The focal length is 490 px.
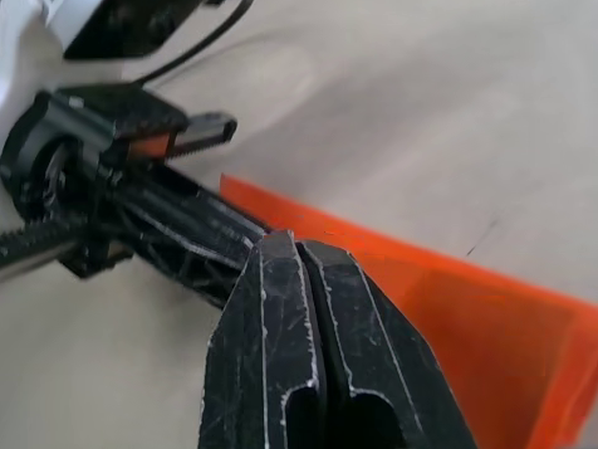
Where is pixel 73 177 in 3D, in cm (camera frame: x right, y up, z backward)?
(-6.9, 1.4, -14.5)

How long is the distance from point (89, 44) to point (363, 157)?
0.105 metres

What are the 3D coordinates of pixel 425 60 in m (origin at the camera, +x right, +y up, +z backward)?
(0.052, 0.068, -0.204)

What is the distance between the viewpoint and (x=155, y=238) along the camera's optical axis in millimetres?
138

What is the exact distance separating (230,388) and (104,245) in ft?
0.332

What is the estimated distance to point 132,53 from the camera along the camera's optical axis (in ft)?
0.482

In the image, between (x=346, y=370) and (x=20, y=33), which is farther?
(x=20, y=33)

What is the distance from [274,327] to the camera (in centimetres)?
6.5

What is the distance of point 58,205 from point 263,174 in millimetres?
90

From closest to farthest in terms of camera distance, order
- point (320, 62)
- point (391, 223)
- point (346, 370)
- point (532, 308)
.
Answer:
1. point (346, 370)
2. point (532, 308)
3. point (391, 223)
4. point (320, 62)

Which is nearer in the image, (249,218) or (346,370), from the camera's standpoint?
(346,370)

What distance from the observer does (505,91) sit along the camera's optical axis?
0.176 meters

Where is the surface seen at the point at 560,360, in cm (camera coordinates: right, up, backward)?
(5.7, -3.0, -11.4)

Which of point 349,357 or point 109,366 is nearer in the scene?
point 349,357

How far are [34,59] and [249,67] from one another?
5.66 inches

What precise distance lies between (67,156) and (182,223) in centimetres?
4.3

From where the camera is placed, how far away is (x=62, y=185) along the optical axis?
14.6cm

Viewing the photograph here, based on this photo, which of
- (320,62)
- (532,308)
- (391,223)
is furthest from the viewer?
(320,62)

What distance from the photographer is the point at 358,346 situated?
6.5cm

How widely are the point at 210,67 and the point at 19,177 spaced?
0.164m

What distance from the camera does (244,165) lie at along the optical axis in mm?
222

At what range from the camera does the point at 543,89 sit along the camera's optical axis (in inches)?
6.63

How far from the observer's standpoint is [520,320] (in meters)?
0.123
